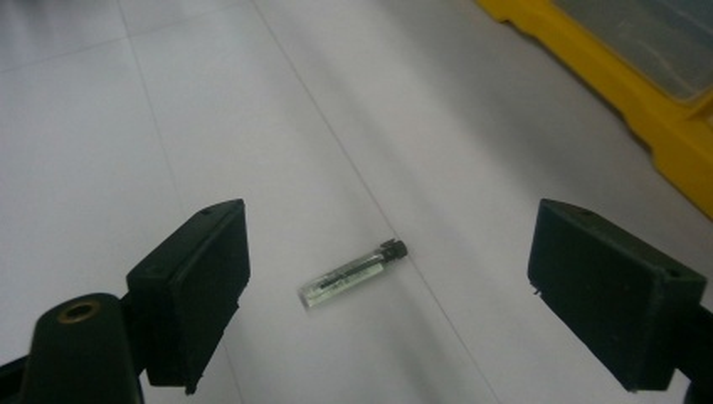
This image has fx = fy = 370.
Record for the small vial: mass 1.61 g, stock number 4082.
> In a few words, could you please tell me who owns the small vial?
Can't tell from the photo.
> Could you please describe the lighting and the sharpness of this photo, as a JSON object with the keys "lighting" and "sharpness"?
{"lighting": "dim", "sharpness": "slightly soft"}
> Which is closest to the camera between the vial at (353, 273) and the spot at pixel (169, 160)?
The vial at (353, 273)
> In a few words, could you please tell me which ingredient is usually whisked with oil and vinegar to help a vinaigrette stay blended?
Mustard, usually Dijon
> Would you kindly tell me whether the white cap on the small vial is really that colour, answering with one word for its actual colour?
Black
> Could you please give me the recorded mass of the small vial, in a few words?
1.61 g
